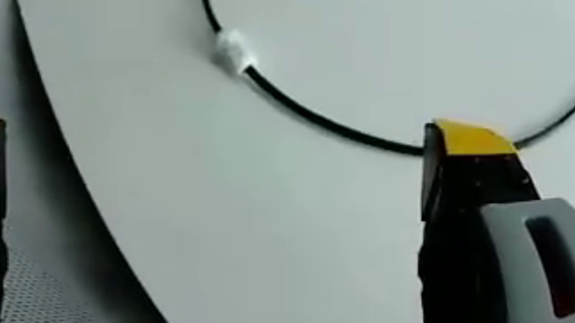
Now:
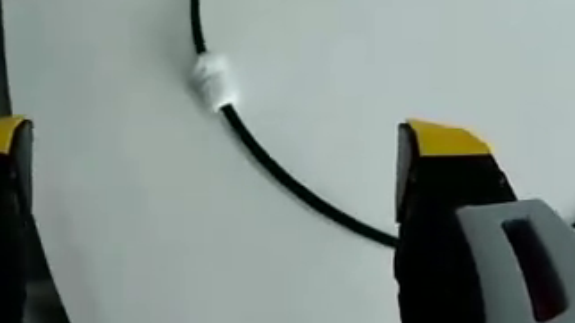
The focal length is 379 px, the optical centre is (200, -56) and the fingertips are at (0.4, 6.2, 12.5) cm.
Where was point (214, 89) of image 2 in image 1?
[235, 57]
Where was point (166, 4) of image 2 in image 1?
[179, 0]
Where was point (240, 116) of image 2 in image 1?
[262, 75]
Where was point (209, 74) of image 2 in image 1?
[229, 46]
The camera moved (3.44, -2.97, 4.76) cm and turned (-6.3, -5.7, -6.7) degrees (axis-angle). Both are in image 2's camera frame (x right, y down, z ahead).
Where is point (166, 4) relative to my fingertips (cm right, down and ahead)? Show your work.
In image 1: (179, 0)
Lens distortion: small
With the camera's turn undone = (179, 0) rotated by (6.3, 5.7, 6.7) degrees = (213, -43)
Disparity in x = 213 − 166 = 47 px
Pixels from centre = 213 − 200 = 13 px
Depth = (focal length × move right − pixels from centre × move ahead) ÷ disparity = (379 × 3.44 − 13 × 4.76) ÷ 47 = (1303.76 − 61.88) ÷ 47 = 1241.88 ÷ 47 = 26.4 cm
Right of the camera = (x − centre x) × depth ÷ focal length = (166 − 200) × 26.4 ÷ 379 = -2.4 cm
Down from the camera = (y − centre y) × depth ÷ focal length = (4 − (-56)) × 26.4 ÷ 379 = 4.2 cm
Offset = (right, down, depth) − fingertips = (-2.4, 4.2, 26.4) − (0.4, 6.2, 12.5) = (-2.8, -2.0, 13.9) cm
Between the fingers? no
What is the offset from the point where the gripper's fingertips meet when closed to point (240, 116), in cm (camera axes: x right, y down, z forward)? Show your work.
In image 1: (262, 75)
Lens distortion: too large to triangulate
Depth ≈ 19.3 cm
Right of the camera ≈ 2.2 cm
Down from the camera ≈ 9.6 cm
Offset = (right, down, depth) − fingertips = (2.2, 9.6, 19.3) − (0.4, 6.2, 12.5) = (1.8, 3.4, 6.8) cm
Between the fingers? no
